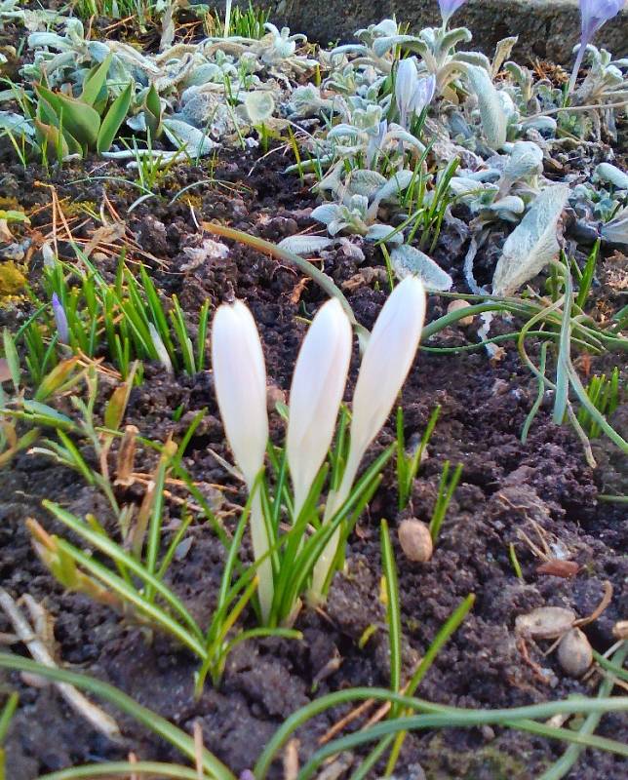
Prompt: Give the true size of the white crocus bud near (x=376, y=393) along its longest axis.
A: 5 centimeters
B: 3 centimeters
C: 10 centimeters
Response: C

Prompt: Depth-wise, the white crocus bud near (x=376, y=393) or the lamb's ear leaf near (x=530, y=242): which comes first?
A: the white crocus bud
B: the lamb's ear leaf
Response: A

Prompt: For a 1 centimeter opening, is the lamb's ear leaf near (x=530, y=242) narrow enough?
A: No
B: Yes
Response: A

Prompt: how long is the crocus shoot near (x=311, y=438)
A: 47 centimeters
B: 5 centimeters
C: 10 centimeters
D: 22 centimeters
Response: C

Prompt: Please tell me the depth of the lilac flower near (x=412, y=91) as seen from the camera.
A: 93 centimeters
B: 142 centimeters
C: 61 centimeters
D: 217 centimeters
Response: C

